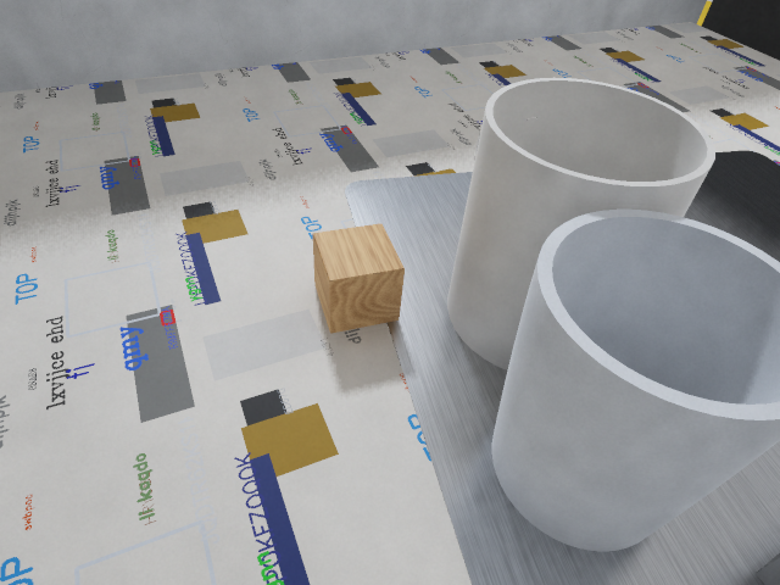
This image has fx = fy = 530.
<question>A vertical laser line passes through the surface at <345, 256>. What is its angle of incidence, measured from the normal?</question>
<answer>0 degrees</answer>
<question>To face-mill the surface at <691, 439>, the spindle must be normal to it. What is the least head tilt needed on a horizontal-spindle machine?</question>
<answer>2 degrees</answer>
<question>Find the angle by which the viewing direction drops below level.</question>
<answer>44 degrees</answer>
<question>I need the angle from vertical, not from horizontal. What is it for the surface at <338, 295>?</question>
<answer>0 degrees</answer>
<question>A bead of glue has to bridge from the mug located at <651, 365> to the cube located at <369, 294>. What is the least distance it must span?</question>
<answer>0.069 metres</answer>
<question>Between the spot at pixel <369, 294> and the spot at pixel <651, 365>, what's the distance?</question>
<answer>0.127 metres</answer>
